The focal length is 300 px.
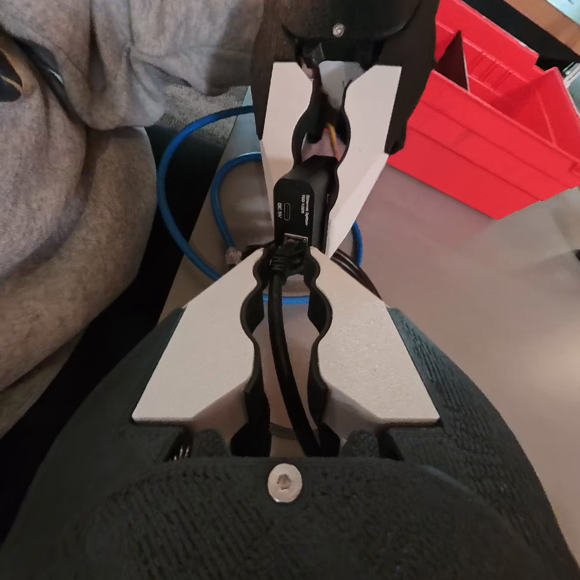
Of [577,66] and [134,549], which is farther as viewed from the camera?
[577,66]

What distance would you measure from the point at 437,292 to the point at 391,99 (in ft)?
0.672

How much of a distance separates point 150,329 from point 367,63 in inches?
8.69

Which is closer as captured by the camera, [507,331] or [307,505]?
[307,505]

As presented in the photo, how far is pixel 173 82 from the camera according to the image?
24.5cm

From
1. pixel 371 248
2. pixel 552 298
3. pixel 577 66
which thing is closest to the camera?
pixel 371 248

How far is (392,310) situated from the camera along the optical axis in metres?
0.096

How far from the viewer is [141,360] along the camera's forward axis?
0.257 ft

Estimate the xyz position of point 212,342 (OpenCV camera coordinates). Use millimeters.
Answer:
(-21, 14, 83)

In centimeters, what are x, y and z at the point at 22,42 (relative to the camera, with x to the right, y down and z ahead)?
(-17.4, -16.2, 18.6)

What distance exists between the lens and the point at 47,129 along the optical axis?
0.195 meters

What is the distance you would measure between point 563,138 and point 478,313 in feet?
0.782

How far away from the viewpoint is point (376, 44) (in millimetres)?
147

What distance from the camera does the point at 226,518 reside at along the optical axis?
48 millimetres

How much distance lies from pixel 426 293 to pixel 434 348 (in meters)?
0.231

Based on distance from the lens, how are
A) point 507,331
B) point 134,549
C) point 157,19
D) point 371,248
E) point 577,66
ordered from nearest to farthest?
point 134,549, point 157,19, point 371,248, point 507,331, point 577,66

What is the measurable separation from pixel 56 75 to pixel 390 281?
1.028 ft

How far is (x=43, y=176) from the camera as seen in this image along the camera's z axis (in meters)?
0.184

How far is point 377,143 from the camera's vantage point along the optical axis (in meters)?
0.150

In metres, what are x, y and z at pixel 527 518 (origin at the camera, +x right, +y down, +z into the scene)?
(0.039, 0.037, 0.051)

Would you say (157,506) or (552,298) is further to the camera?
(552,298)

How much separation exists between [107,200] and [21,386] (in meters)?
0.141

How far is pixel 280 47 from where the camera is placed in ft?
0.508
